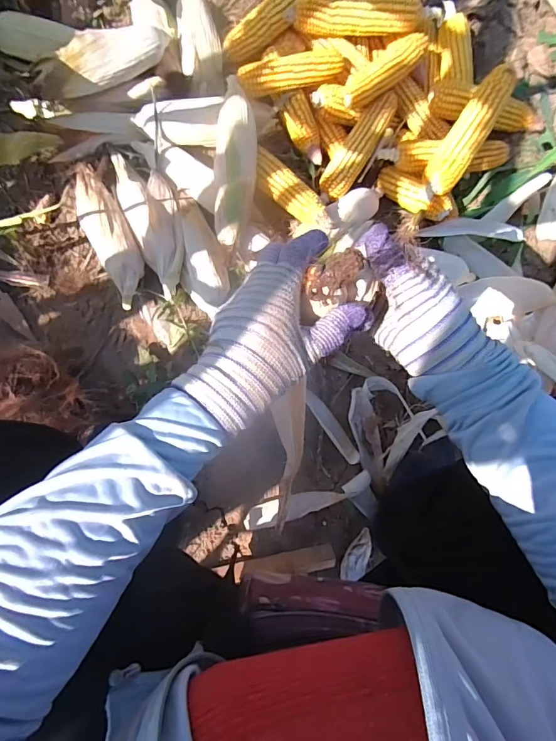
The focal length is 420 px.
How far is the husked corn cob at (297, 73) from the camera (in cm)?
66.6
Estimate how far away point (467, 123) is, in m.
0.614
